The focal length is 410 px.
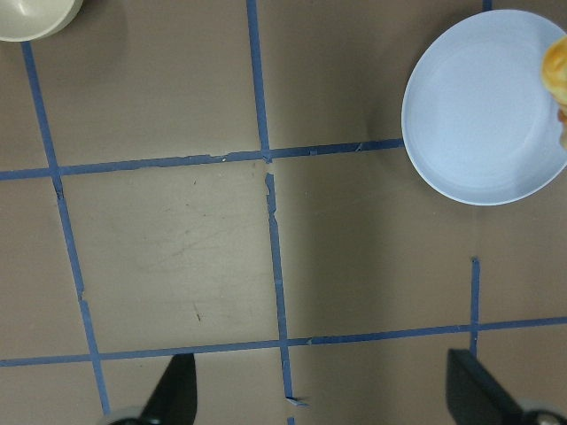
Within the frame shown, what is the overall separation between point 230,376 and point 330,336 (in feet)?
0.460

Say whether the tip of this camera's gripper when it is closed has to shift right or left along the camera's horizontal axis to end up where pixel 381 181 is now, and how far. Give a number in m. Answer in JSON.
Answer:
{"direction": "right", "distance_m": 0.097}

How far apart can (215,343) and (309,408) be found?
6.10 inches

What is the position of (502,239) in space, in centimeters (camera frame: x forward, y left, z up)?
(48.9, -25.8, -3.0)

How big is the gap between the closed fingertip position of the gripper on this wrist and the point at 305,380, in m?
0.405

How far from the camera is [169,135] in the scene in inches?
17.84

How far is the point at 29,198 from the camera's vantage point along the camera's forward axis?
1.538ft

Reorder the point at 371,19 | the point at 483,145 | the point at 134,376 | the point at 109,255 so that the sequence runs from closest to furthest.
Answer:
the point at 371,19, the point at 483,145, the point at 109,255, the point at 134,376

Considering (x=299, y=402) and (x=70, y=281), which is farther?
(x=299, y=402)

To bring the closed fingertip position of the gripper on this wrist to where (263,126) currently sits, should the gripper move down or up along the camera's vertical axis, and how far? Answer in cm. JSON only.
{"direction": "up", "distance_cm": 15.4}

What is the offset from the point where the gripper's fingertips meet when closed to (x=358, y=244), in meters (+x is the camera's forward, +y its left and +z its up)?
(0.327, -0.074, 0.021)

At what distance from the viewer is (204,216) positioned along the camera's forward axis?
0.476 meters

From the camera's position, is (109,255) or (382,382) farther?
(382,382)

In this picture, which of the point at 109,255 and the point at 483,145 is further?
the point at 109,255

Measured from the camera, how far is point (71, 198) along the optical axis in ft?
1.540

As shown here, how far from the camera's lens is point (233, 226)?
0.480 meters

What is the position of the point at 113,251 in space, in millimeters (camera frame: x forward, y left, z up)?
(486, 203, -45)

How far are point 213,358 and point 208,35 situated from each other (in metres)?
0.381

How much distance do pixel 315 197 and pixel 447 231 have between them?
162 mm

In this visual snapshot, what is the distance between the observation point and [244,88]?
0.442 metres

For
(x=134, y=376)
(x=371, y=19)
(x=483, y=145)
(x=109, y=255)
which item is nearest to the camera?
(x=371, y=19)

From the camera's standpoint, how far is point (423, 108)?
44.2 cm

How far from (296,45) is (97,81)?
21.4 centimetres

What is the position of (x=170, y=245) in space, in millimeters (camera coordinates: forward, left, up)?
(485, 136, -37)

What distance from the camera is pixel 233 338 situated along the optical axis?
51.6 cm

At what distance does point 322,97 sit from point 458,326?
1.076ft

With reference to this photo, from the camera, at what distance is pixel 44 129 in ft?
1.476
